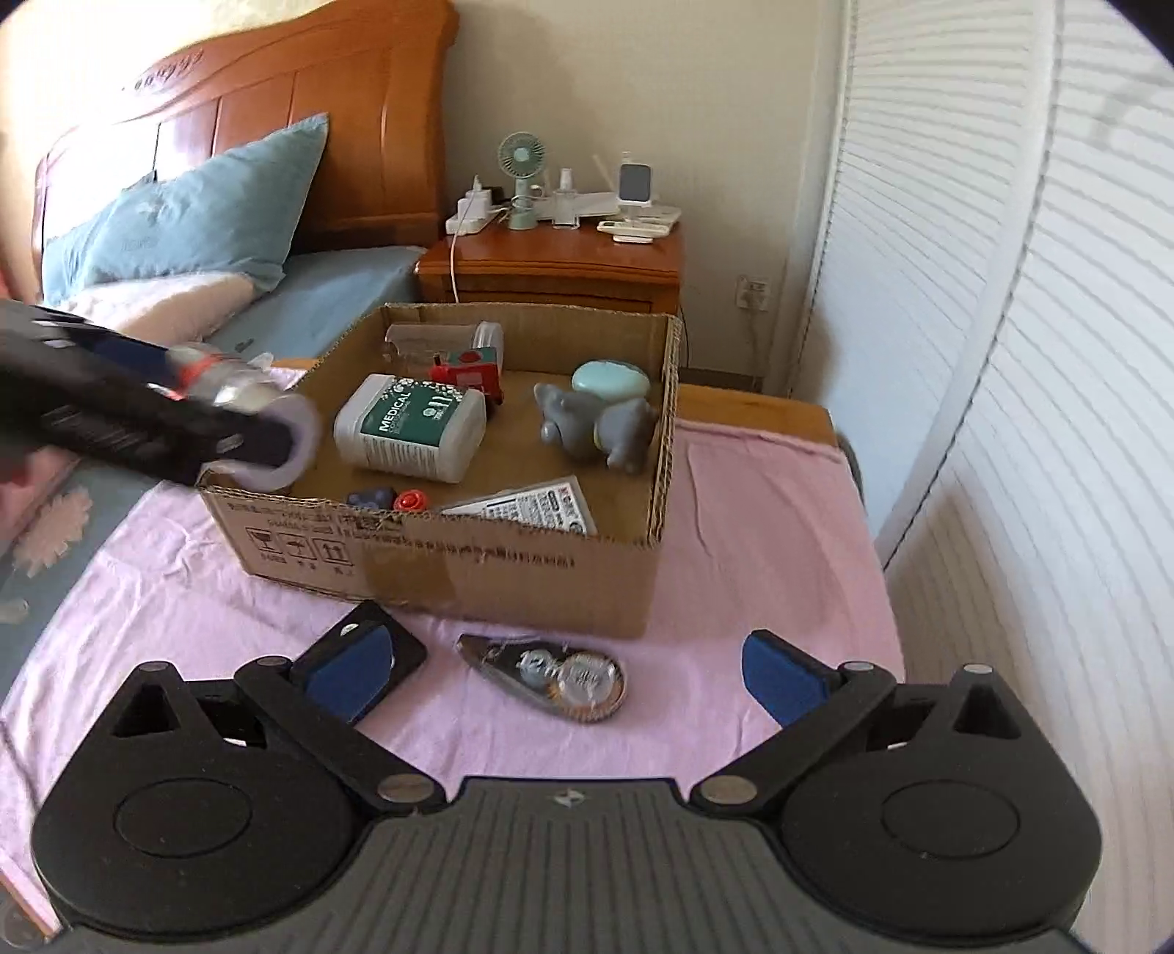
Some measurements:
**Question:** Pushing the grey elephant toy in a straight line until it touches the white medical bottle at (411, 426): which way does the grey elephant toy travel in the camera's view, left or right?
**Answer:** Left

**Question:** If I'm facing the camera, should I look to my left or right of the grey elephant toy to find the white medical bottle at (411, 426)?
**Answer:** Right

